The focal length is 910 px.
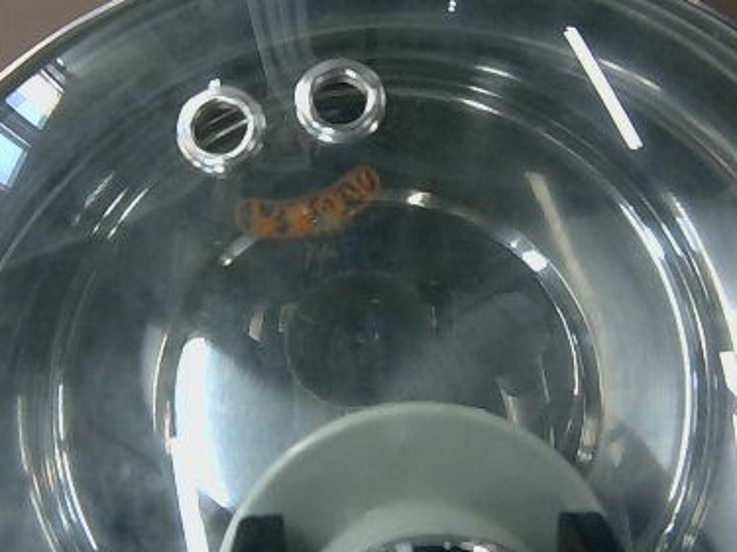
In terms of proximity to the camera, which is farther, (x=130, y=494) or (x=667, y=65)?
(x=130, y=494)

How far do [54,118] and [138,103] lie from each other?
0.018m

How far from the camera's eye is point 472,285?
0.752 feet

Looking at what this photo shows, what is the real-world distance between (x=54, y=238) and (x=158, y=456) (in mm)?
62

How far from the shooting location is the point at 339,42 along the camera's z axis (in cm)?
19.0

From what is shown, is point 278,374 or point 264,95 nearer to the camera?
point 264,95

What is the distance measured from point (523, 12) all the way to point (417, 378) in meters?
0.096

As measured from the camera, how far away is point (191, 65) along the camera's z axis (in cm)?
18.8

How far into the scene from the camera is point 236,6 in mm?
180

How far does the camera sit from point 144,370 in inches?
8.81

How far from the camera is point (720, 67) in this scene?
0.180 m

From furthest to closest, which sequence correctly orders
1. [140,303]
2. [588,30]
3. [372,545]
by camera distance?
[140,303], [588,30], [372,545]

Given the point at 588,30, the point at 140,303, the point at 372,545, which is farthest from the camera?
the point at 140,303

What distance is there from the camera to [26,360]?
20.9 cm

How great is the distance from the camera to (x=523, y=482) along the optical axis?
0.155 meters

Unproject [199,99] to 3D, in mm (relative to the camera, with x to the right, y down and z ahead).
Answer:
(-37, -38, 195)

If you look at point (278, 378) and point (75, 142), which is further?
point (278, 378)

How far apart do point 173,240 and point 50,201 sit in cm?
3.1

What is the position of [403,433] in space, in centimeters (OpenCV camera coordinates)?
(0.6, 2.7, 15.7)

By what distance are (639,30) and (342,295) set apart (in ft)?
0.309

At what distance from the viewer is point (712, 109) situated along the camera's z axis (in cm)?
18.6

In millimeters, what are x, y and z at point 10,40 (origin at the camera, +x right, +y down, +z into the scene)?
(-120, -79, 300)
